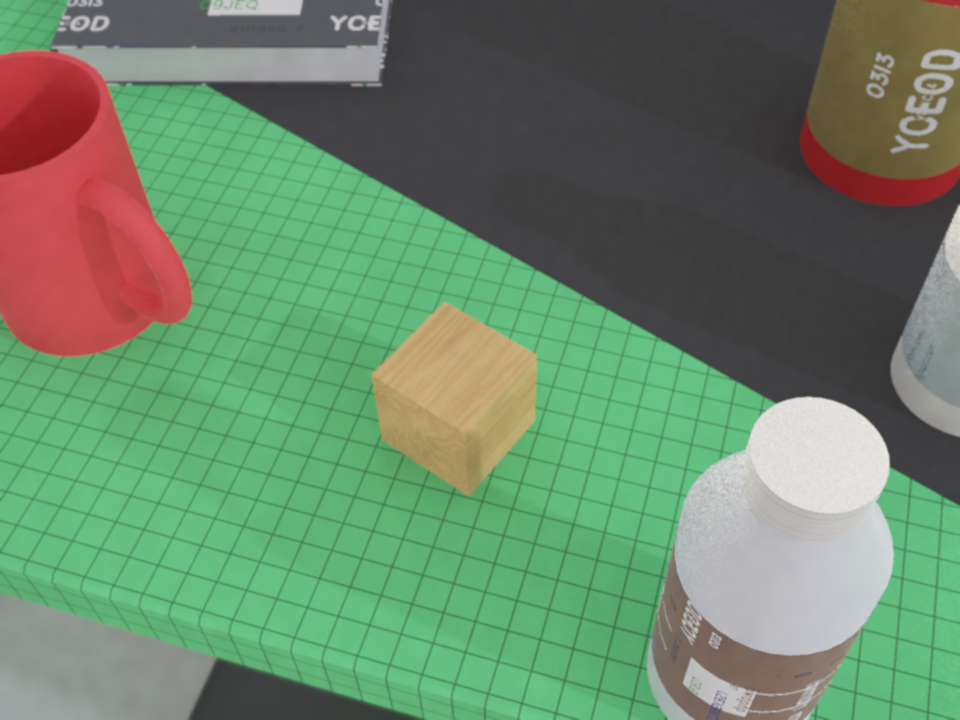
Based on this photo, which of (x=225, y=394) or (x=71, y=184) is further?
(x=225, y=394)

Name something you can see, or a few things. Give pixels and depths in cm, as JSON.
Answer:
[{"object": "block", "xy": [456, 397], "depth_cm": 36.2}, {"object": "bottle", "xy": [773, 568], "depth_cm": 25.6}]

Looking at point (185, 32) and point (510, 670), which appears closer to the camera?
point (510, 670)

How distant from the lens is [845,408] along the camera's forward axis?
0.255 metres

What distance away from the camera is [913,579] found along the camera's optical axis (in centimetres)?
36.2

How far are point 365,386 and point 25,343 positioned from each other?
13.2 centimetres

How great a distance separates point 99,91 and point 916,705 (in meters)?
0.326

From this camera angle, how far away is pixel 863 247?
17.70 inches

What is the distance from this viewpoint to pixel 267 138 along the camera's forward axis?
0.497 m

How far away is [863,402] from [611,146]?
0.159 m

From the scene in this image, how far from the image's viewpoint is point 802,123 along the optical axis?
0.495 metres

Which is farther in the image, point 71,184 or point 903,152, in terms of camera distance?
point 903,152

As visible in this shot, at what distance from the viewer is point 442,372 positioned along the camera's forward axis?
0.368 meters

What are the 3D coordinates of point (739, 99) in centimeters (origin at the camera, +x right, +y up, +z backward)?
(11.6, 11.7, -50.5)

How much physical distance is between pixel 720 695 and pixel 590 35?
339 mm

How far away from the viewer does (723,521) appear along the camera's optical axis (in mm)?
264

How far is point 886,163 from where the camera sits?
0.447 metres

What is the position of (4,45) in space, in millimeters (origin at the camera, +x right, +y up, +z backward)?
(-228, 151, -541)
